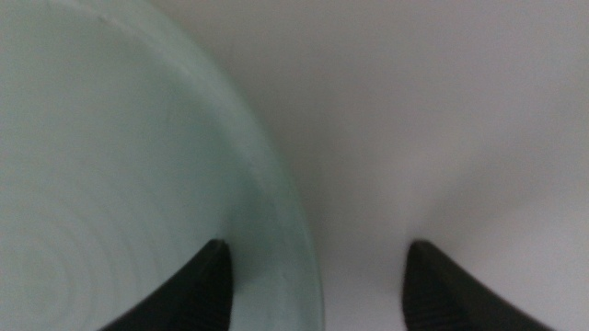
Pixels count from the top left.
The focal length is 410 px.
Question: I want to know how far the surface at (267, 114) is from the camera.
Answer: 11.6 centimetres

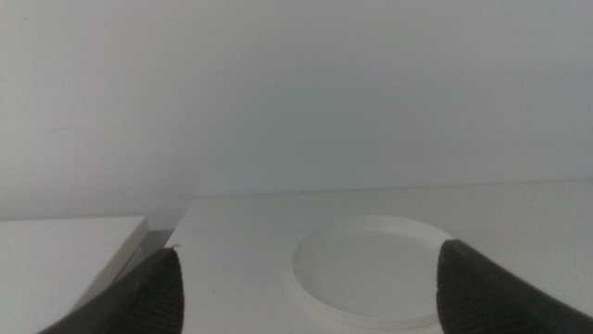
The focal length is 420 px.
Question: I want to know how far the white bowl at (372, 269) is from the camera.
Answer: 45.4 centimetres

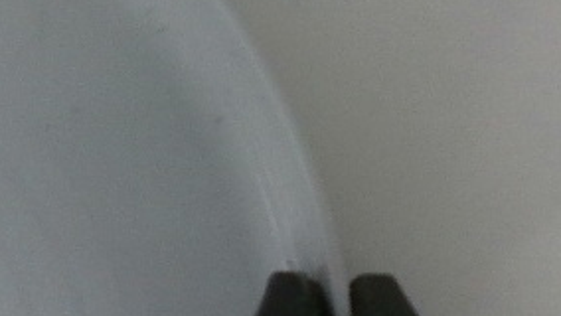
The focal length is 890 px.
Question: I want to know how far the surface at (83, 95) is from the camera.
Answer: 13.1 centimetres

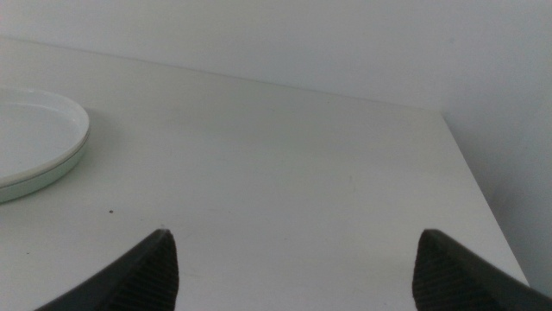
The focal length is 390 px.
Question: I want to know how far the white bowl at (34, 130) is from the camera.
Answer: 42.0 centimetres

